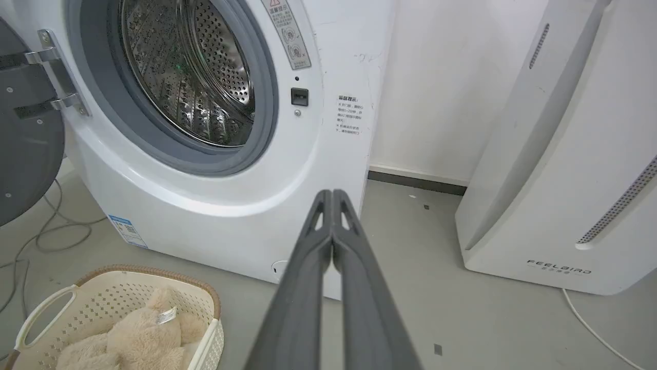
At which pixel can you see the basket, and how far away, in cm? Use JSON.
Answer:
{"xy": [102, 301], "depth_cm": 48.8}

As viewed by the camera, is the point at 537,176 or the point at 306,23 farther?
the point at 537,176

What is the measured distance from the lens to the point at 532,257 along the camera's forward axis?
0.579 meters

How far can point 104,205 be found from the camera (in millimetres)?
582

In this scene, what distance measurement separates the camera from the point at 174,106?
2.126ft

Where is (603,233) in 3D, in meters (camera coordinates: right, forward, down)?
(0.571, 0.492, 0.100)

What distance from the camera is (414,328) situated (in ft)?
1.849

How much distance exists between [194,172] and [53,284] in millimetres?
552

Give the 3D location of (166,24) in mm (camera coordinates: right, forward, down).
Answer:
(-405, 615, -401)

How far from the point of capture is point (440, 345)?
0.538m

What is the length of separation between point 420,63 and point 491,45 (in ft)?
0.587

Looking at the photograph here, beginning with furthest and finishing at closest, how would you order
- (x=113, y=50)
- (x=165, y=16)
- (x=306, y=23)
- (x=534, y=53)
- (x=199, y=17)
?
(x=199, y=17) → (x=165, y=16) → (x=534, y=53) → (x=113, y=50) → (x=306, y=23)

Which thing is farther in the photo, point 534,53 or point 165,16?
point 165,16

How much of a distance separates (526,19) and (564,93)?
1.095 feet

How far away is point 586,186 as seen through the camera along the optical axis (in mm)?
439

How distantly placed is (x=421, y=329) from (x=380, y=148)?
57.6 cm

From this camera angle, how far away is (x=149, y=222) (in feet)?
1.890

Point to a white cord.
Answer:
[590,329]

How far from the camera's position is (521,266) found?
61.0 centimetres
